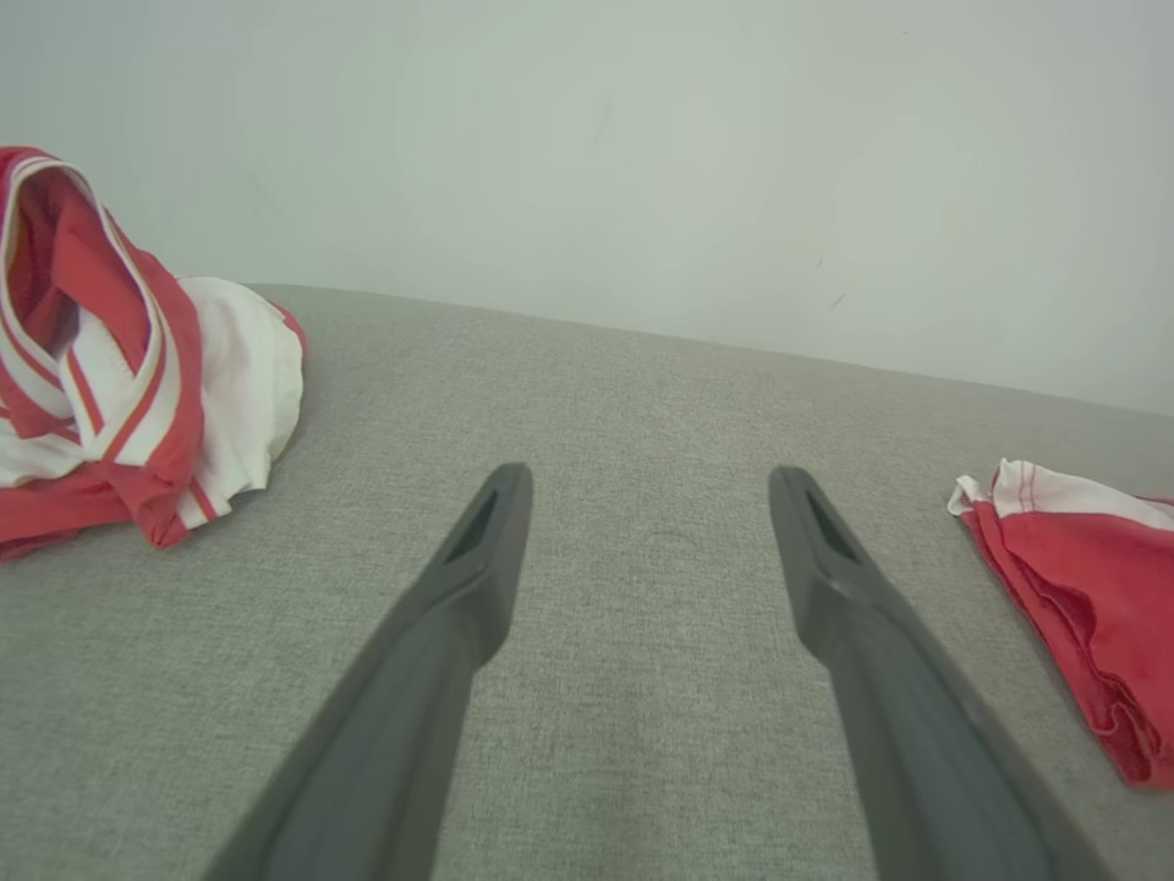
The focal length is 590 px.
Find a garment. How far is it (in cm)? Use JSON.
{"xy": [75, 383], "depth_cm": 19.3}
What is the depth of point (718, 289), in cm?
61.9
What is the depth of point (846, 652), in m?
0.08
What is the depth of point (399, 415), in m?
0.30
